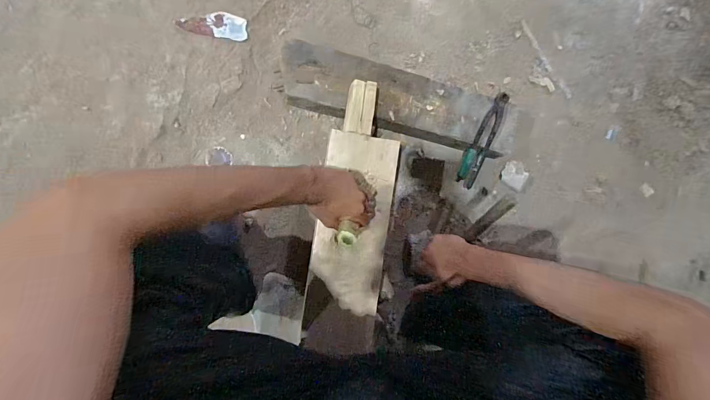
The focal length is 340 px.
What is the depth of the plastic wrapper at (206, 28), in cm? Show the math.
Edges: (174, 21), (248, 34)
Physical span ≈ 15.8 cm
Span in pixels = √((248 - 174)² + (34 - 21)²) = 75 px
Distance = focal length × physical span / span in pixels = 340 × 15.8 / 75 = 71.6 cm
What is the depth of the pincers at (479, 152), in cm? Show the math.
Edges: (506, 93), (463, 186)
Physical span ≈ 22.5 cm
Span in pixels = √((506 - 463)² + (186 - 93)²) = 102 px
Distance = focal length × physical span / span in pixels = 340 × 22.5 / 102 = 75.0 cm
